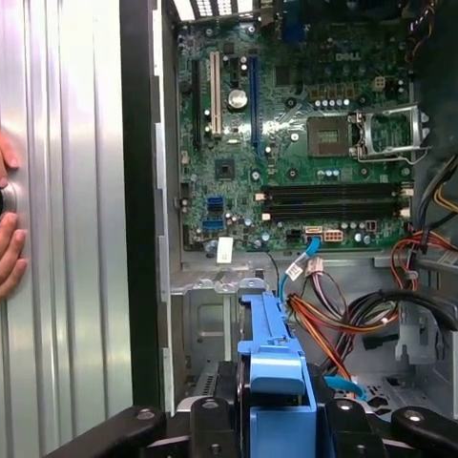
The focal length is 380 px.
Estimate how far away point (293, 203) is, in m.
0.401
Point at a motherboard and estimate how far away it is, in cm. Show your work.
Location: (281, 171)
Edges: (294, 39), (296, 248)
Size in pixels = √((296 - 294)² + (248 - 39)²) = 209 px
Physical size ≈ 22.4 cm
Distance from the camera = focal length · physical size / size in pixels = 380 · 22.4 / 209 = 40.7 cm
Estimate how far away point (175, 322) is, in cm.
38.8
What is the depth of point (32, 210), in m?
0.437
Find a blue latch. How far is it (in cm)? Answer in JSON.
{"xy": [274, 372], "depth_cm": 12.0}
